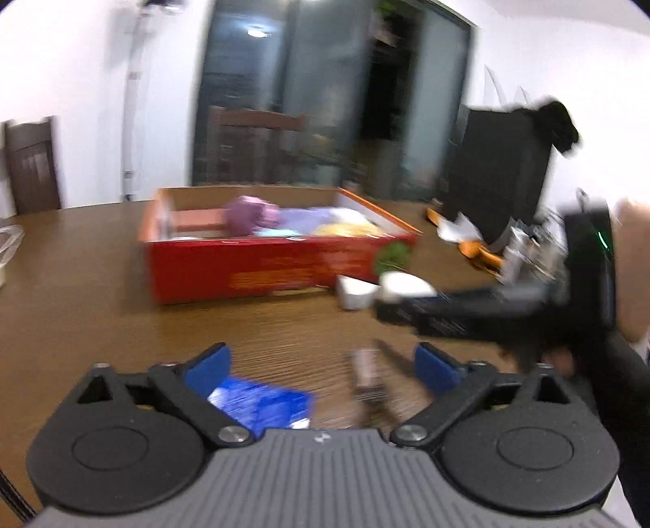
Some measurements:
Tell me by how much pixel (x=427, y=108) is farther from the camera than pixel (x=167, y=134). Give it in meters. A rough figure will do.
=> 0.8 m
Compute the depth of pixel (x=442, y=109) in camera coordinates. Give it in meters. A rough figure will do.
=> 2.4 m
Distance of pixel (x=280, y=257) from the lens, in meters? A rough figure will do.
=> 0.3 m
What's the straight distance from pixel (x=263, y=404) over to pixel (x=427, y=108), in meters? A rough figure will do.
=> 2.8 m
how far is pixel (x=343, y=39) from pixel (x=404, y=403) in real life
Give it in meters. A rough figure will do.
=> 2.4 m
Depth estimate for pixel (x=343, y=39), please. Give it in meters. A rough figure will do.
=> 1.8 m
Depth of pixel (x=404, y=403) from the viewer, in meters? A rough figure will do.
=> 0.2 m
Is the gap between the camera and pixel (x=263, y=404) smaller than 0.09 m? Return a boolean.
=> False
